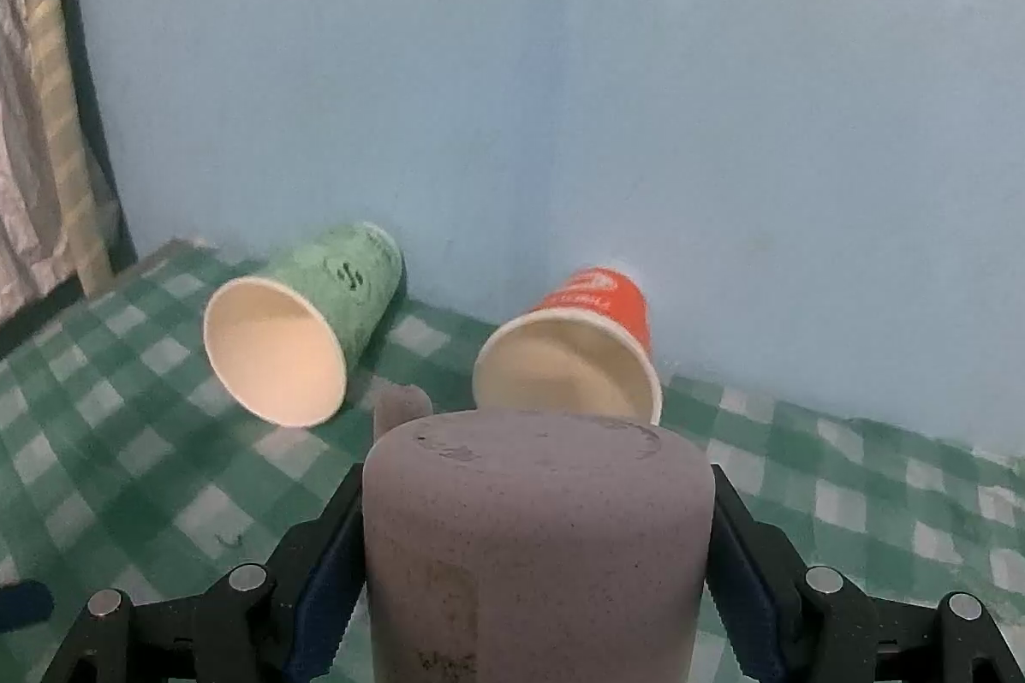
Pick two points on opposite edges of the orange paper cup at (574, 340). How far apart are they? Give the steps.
Actual size ≈ 6.7 cm
Opposite edges: (494, 332), (650, 348)
Size in pixels = √((650 - 494)² + (348 - 332)²) = 157 px
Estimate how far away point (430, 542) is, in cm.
7.1
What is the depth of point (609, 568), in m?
0.07
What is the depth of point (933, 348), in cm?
26.1
